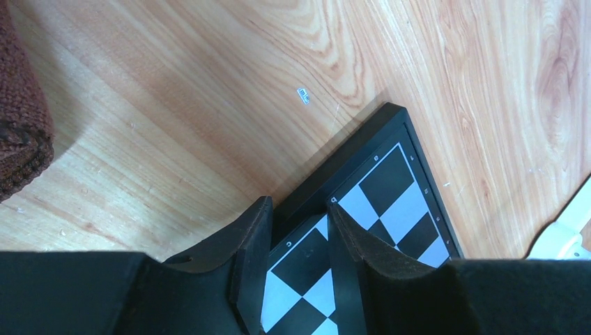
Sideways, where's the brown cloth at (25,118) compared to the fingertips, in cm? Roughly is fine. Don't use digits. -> Left seven centimetres.
